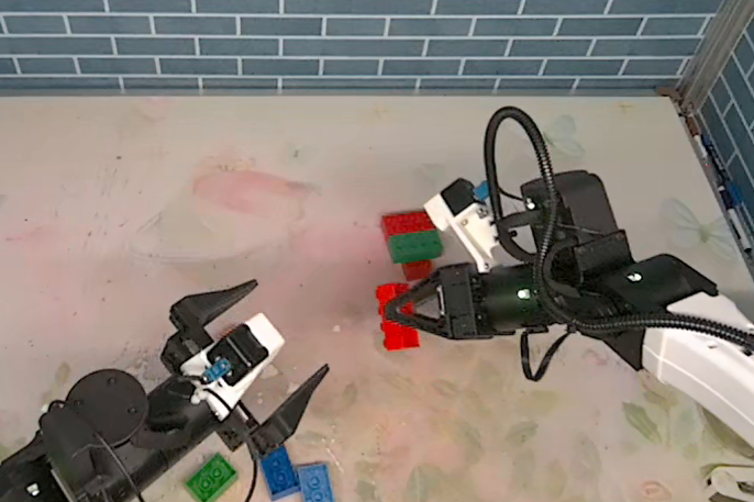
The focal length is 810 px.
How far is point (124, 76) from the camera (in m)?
1.258
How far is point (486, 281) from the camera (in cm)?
72.0
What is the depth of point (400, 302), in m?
0.765
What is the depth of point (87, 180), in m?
1.134
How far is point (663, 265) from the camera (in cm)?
62.0
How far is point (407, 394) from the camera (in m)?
0.934
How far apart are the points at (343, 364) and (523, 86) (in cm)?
56.5
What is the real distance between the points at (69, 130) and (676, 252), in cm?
86.3
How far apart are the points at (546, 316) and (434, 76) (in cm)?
63.2
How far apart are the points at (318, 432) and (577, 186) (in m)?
0.424
